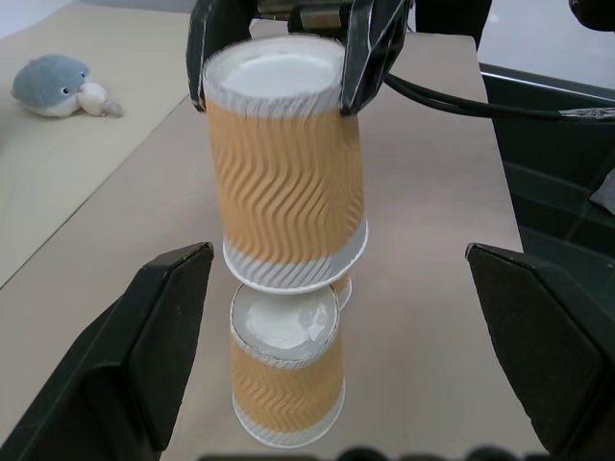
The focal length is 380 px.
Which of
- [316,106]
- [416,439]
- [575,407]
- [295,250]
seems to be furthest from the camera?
[416,439]

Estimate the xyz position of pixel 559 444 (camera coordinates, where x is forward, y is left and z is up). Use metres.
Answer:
(0.065, -0.044, -0.037)

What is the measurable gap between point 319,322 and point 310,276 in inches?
1.13

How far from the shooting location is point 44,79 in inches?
17.12

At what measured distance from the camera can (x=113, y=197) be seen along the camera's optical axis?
14.19 inches

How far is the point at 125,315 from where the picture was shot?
0.065 metres

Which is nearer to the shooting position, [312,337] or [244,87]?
[244,87]

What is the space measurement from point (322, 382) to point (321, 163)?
11.1 cm

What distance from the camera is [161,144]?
1.392 ft

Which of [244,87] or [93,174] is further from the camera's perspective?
[93,174]

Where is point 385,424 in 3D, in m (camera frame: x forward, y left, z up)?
(0.215, -0.044, -0.111)

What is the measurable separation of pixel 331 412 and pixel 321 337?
0.245ft

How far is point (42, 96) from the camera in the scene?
0.437 meters

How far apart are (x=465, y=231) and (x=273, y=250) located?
0.240m

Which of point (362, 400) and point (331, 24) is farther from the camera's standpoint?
point (362, 400)

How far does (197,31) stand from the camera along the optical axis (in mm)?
138

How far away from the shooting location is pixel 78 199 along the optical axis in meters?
0.359

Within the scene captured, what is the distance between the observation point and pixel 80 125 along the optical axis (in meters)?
0.454

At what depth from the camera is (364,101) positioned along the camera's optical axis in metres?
0.117

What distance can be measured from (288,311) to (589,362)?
12.1 centimetres

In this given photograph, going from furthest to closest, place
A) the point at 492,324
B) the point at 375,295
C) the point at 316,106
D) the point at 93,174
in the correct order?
1. the point at 93,174
2. the point at 375,295
3. the point at 316,106
4. the point at 492,324

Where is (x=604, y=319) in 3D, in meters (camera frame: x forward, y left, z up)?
(0.064, -0.051, -0.015)

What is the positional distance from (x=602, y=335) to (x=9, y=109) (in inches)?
24.88
